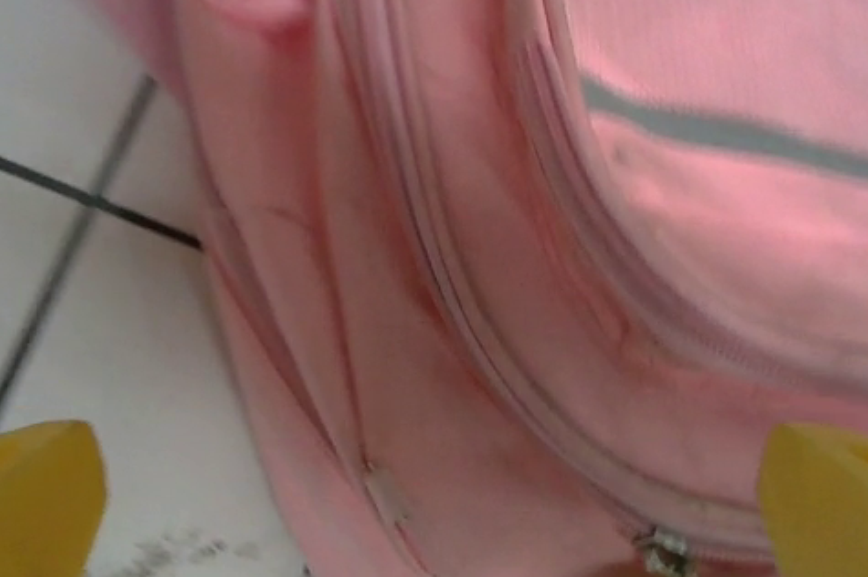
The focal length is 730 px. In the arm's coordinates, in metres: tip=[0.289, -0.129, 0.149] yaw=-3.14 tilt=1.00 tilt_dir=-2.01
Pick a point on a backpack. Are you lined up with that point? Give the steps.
Backpack: at (603, 176)
Going straight down, the gripper lands at: (156, 479)
Error right in the image ~ 0.042 m
Error up in the image ~ 0.052 m
Image right, in the arm's axes = (cos(yaw), sin(yaw)) = (cos(-3.14), sin(-3.14)) = (-1.000, -0.002)
Image up, in the arm's axes = (-sin(yaw), cos(yaw)) = (0.002, -1.000)
Move = error right * image right + error up * image up = 0.042 * (-1.000, -0.002) + 0.052 * (0.002, -1.000) = (-0.042, -0.052) m
Goal = tip + move = (0.289, -0.129) + (-0.042, -0.052) = (0.247, -0.181) m
Length of the move = sqrt((-0.042)**2 + (-0.052)**2) = 0.067 m
Lined up (within 0.02 m)? 0.067 >= 0.02, so no
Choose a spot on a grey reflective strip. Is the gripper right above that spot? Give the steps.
Grey reflective strip: at (722, 134)
Going straight down, the gripper lands at: (156, 479)
Error right in the image ~ 0.084 m
Error up in the image ~ 0.073 m
Image right, in the arm's axes = (cos(yaw), sin(yaw)) = (cos(-3.14), sin(-3.14)) = (-1.000, -0.002)
Image up, in the arm's axes = (-sin(yaw), cos(yaw)) = (0.002, -1.000)
Move = error right * image right + error up * image up = 0.084 * (-1.000, -0.002) + 0.073 * (0.002, -1.000) = (-0.084, -0.073) m
Goal = tip + move = (0.289, -0.129) + (-0.084, -0.073) = (0.205, -0.202) m
Length of the move = sqrt((-0.084)**2 + (-0.073)**2) = 0.111 m
Lined up (within 0.02 m)? 0.111 >= 0.02, so no
